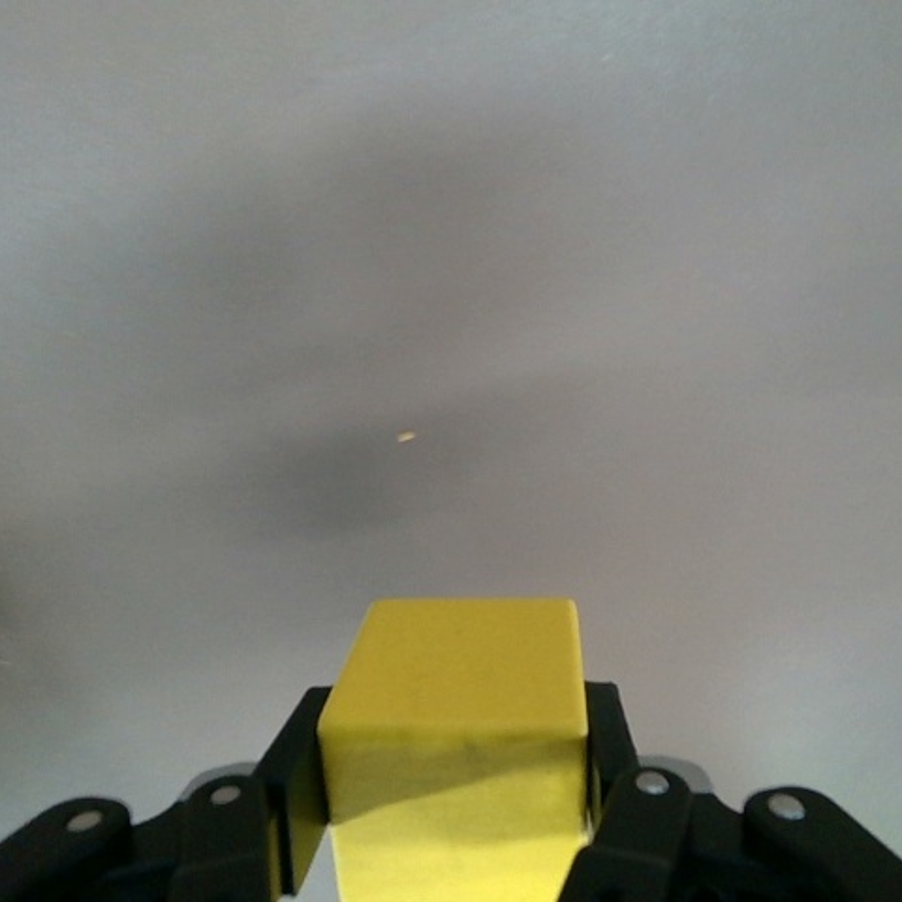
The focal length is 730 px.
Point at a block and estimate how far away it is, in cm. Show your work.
Pixel: (455, 713)
Endpoints: (322, 750), (585, 750)
Span in the image = 585 - 322 = 263 px
True span ≈ 4.8 cm
Depth = focal length · true span / span in the image = 730 · 4.8 / 263 = 13.3 cm
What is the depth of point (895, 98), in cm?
29.8
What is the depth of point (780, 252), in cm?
32.9
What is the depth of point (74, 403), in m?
0.374
